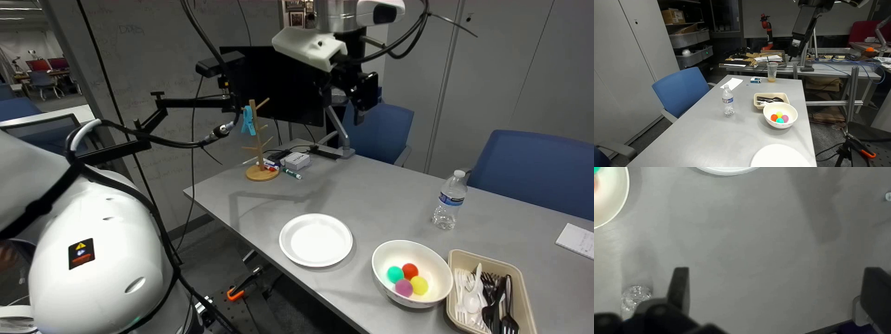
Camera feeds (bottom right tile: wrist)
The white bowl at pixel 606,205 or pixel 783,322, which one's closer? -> The white bowl at pixel 606,205 is nearer.
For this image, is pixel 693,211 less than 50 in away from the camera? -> Yes.
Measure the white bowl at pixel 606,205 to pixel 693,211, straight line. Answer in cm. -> Straight line: 16 cm.
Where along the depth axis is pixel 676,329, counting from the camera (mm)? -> Maybe 104 mm.
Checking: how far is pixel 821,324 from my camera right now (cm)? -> About 87 cm from the camera.
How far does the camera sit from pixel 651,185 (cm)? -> About 54 cm from the camera.
